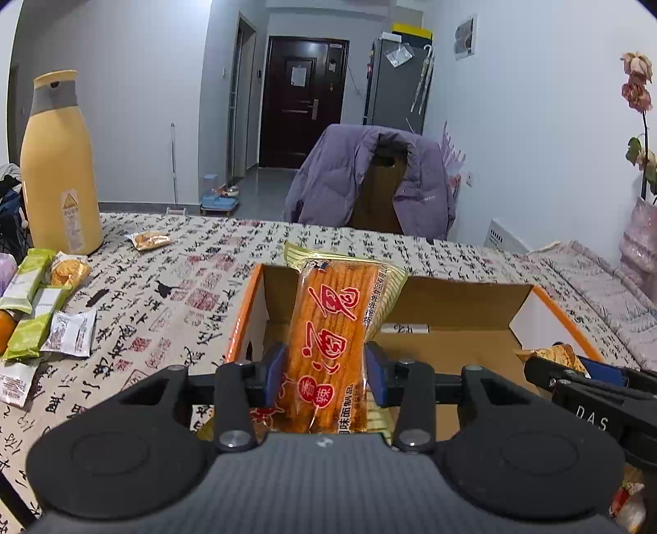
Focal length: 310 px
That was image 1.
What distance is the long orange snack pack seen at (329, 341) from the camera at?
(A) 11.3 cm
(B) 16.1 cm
B
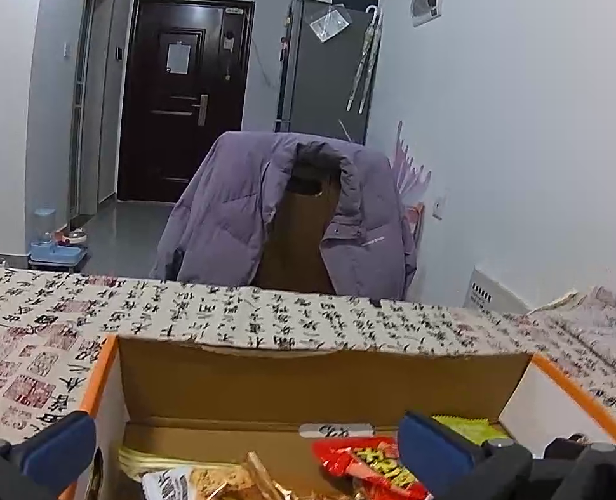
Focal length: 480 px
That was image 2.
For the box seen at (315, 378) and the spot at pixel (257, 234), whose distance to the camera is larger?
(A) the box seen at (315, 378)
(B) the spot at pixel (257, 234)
B
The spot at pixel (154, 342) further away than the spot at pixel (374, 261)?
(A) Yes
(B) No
B
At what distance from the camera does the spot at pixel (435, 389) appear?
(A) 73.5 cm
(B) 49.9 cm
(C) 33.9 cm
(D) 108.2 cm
C
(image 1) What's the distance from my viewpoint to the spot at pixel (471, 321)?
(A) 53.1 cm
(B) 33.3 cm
B
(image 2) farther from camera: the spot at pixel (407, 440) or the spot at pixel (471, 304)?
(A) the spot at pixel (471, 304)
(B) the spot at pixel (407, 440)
A
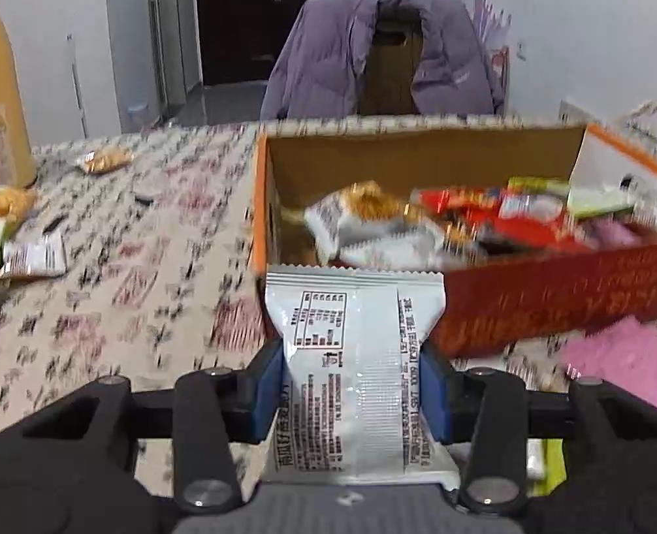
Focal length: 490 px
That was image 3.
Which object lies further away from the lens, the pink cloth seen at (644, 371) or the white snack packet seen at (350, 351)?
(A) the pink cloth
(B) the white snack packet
A
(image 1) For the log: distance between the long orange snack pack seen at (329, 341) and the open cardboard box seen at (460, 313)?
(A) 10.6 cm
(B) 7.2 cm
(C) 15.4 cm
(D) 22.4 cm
D
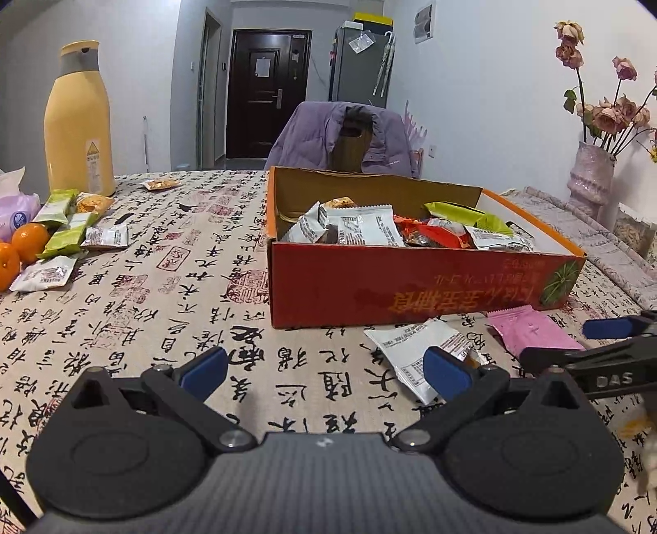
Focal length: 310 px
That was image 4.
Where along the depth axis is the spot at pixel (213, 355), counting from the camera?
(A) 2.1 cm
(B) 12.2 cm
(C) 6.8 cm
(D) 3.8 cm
B
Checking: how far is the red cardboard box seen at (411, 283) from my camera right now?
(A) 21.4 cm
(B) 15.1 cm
A
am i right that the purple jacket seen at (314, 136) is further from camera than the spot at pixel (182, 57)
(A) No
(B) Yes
A
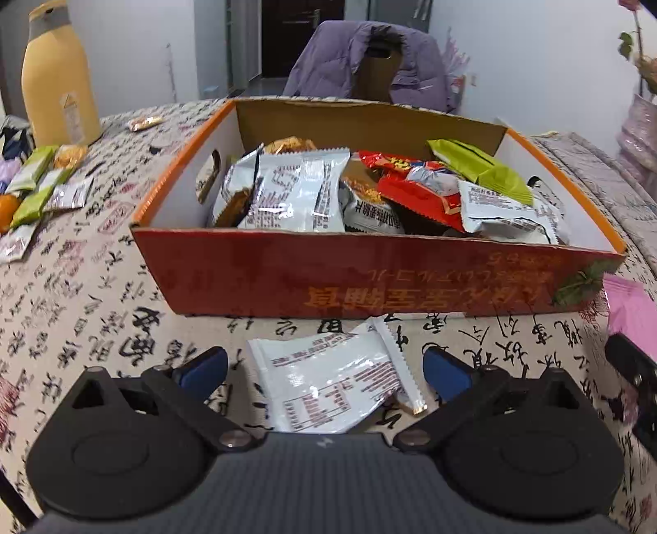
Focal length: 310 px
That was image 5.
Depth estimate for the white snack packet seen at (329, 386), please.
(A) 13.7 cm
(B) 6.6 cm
A
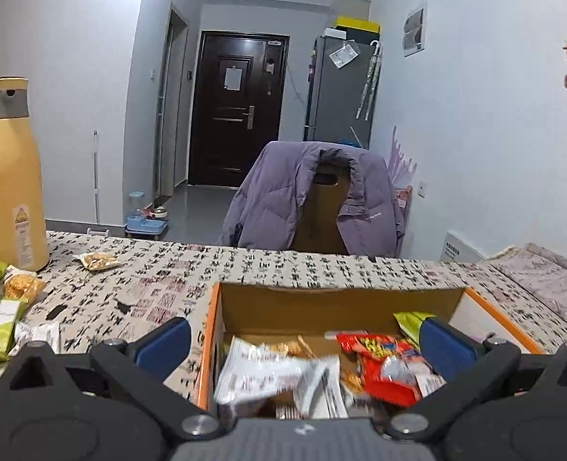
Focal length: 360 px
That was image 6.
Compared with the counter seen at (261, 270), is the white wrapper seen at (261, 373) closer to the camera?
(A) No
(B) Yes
B
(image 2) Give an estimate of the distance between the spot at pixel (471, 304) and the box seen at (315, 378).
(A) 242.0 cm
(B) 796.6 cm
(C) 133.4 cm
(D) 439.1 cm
C
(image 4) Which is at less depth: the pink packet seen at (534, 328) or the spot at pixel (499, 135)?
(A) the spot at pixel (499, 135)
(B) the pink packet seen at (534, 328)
B
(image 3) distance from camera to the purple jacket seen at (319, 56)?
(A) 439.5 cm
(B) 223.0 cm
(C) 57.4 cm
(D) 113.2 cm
D
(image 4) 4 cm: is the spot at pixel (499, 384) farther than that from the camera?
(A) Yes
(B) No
A
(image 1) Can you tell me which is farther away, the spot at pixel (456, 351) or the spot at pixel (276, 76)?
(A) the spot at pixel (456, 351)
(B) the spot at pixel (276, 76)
B
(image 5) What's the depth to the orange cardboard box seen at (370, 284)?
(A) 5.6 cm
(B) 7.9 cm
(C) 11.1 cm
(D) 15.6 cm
D
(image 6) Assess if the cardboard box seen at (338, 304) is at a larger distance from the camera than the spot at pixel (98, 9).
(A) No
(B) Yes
A
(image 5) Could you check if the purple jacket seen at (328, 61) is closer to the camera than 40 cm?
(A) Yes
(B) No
B
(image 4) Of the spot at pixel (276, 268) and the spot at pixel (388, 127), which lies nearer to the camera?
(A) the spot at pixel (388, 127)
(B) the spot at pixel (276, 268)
B
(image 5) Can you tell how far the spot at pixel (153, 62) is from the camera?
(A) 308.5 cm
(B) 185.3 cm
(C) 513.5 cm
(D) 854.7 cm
B
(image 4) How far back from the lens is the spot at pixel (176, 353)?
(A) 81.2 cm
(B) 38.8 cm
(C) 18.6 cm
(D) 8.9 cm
C
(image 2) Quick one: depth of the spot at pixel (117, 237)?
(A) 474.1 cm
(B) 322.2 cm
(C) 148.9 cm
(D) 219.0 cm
B
